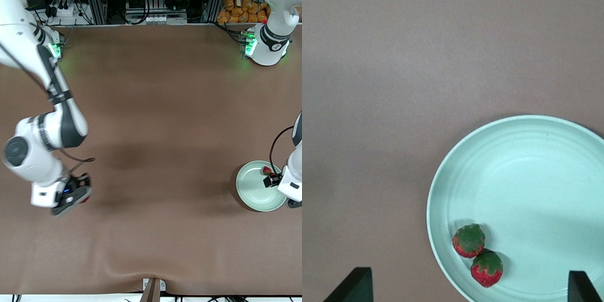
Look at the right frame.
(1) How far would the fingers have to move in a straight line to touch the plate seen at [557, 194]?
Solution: I estimate 167 mm.
